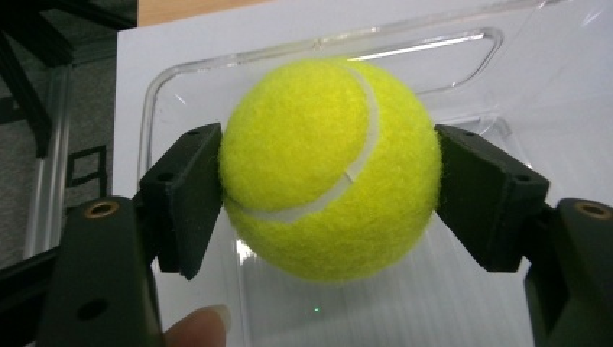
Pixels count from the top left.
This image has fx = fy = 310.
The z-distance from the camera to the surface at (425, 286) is 135 millimeters.
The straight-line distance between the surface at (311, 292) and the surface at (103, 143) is 1135 millimeters.
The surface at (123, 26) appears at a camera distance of 1120 millimeters.
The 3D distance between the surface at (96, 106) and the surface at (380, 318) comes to 1272 millimeters.
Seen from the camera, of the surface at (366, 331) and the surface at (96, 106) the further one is the surface at (96, 106).
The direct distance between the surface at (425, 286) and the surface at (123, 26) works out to 1344 millimeters.
